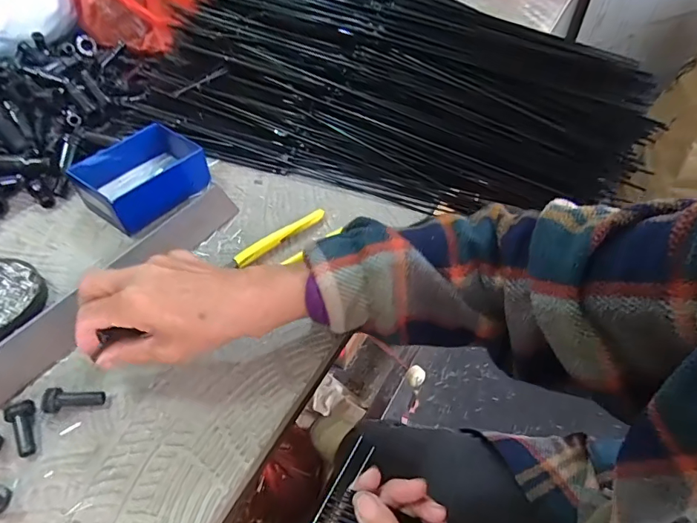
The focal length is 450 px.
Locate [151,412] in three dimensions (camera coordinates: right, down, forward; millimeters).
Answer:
(-146, 113, 346)

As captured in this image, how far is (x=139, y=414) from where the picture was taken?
1.131ft

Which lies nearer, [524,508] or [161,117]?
[524,508]

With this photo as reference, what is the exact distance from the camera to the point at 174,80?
0.593 m

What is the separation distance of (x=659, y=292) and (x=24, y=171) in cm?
57.4

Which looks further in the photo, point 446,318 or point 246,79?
point 246,79

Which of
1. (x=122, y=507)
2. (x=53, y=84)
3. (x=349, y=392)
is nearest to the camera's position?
(x=122, y=507)

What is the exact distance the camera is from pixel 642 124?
0.454 meters

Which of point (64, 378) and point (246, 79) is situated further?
point (246, 79)

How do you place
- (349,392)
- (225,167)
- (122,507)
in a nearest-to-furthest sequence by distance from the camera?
(122,507)
(225,167)
(349,392)

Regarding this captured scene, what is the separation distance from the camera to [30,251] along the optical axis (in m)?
0.457

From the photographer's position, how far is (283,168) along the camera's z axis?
0.528m

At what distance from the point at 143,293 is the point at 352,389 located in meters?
0.972

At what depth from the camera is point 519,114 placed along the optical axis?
18.50 inches

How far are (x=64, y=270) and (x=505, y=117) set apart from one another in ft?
1.521

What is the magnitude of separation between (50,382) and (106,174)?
0.232 metres

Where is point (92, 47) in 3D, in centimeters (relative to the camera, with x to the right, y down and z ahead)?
(-37.2, -31.2, 68.3)

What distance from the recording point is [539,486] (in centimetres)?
46.2

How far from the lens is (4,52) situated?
63.0cm

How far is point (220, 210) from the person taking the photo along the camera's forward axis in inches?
18.67

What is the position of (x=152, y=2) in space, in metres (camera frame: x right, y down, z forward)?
(-0.283, -0.377, 0.674)

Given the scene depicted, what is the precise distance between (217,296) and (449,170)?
29.2cm

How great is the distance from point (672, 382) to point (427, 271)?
16.2 centimetres
